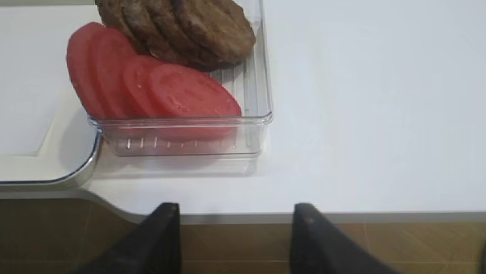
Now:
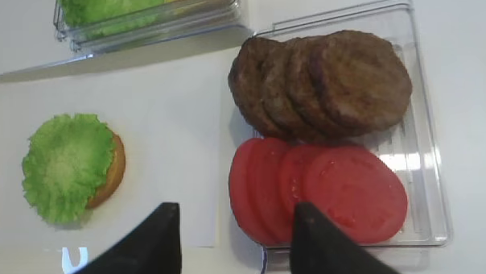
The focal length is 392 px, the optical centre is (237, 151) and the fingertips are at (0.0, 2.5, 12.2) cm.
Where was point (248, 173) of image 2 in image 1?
[91, 44]
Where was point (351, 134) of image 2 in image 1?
[199, 56]
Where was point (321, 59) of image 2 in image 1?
out of view
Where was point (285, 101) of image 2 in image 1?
[143, 9]
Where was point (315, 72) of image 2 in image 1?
out of view
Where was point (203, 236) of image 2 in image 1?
[27, 144]
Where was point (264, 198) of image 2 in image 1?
[104, 70]
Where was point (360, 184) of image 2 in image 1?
[202, 95]
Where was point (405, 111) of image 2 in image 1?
[247, 56]
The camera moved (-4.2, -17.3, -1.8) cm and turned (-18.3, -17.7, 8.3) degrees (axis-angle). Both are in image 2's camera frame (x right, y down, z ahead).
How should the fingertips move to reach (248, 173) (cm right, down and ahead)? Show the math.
Same point in image 1: (91, 44)
Lens distortion: small
Corrected for the turn = (91, 44) rotated by (18.3, 17.7, -8.3) degrees = (184, -78)
Disparity in y = -78 - 173 = -251 px
Pixels from centre = -78 - 151 = -229 px
Depth = (focal length * move down - pixels from centre * move ahead) / disparity = (392 * (-17.3) - (-229) * (-1.8)) / (-251) = (-6781.6 - 412.2) / (-251) = -7193.8 / (-251) = 28.7 cm
Right of the camera = (x - centre x) * depth / focal length = (248 - 237) * 28.7 / 392 = 0.8 cm
Down from the camera = (y - centre y) * depth / focal length = (173 - 151) * 28.7 / 392 = 1.6 cm
Offset = (right, down, depth) - fingertips = (0.8, 1.6, 28.7) - (0.0, 2.5, 12.2) = (0.8, -0.9, 16.5) cm
Would the fingertips close on that exact spot? no
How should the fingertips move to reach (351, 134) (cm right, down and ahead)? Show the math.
Same point in image 1: (199, 56)
Lens distortion: small
Corrected for the turn = (199, 56) rotated by (18.3, 17.7, -8.3) degrees = (300, -98)
Disparity in y = -98 - 134 = -232 px
Pixels from centre = -98 - 151 = -249 px
Depth = (focal length * move down - pixels from centre * move ahead) / disparity = (392 * (-17.3) - (-249) * (-1.8)) / (-232) = (-6781.6 - 448.2) / (-232) = -7229.8 / (-232) = 31.2 cm
Right of the camera = (x - centre x) * depth / focal length = (351 - 237) * 31.2 / 392 = 9.1 cm
Down from the camera = (y - centre y) * depth / focal length = (134 - 151) * 31.2 / 392 = -1.4 cm
Offset = (right, down, depth) - fingertips = (9.1, -1.4, 31.2) - (0.0, 2.5, 12.2) = (9.1, -3.9, 19.0) cm
Would the fingertips close on that exact spot? no
